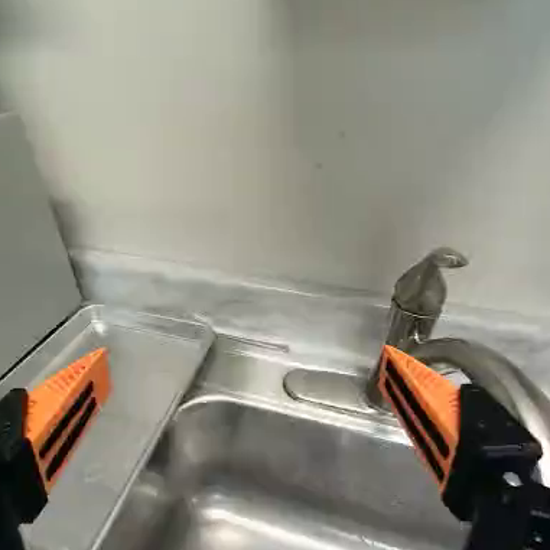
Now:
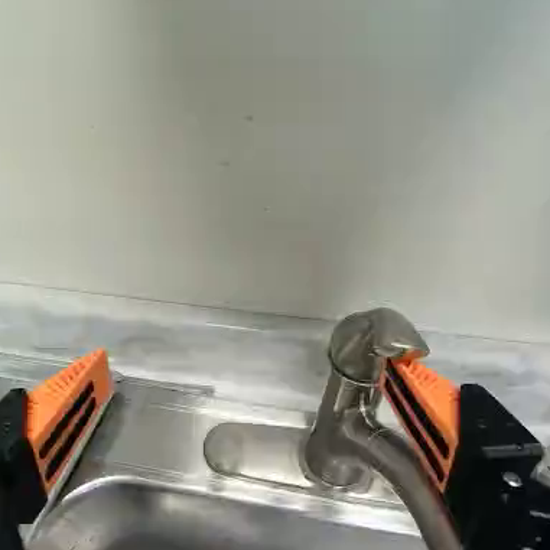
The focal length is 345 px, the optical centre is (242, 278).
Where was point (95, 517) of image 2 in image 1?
[199, 427]
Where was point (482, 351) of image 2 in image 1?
[512, 321]
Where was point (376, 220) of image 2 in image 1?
[428, 211]
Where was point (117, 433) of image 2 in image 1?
[215, 369]
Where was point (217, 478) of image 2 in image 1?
[294, 403]
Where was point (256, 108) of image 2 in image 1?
[346, 129]
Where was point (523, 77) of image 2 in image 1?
[536, 111]
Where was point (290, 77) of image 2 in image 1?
[373, 109]
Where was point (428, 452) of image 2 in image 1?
on the gripper
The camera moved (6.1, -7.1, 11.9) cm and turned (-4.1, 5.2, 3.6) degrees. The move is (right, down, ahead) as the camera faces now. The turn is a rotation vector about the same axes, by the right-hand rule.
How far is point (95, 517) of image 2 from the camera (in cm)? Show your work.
Match in image 1: (199, 427)
Lens distortion: small
Without the rotation = (199, 427) rotated by (4.1, -5.2, -3.6) degrees = (177, 404)
Shift in y = 404 - 517 = -113 px
Pixels from centre = 404 - 278 = 126 px
Depth = (focal length * move down - pixels from centre * move ahead) / shift = (345 * (-7.1) - 126 * 11.9) / (-113) = (-2449.5 - 1499.4) / (-113) = -3948.9 / (-113) = 34.9 cm
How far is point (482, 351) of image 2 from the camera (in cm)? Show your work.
Match in image 1: (512, 321)
Lens distortion: small
Without the rotation = (512, 321) rotated by (4.1, -5.2, -3.6) degrees = (465, 279)
Shift in y = 279 - 351 = -72 px
Pixels from centre = 279 - 278 = 1 px
Depth = (focal length * move down - pixels from centre * move ahead) / shift = (345 * (-7.1) - 1 * 11.9) / (-72) = (-2449.5 - 11.9) / (-72) = -2461.4 / (-72) = 34.2 cm
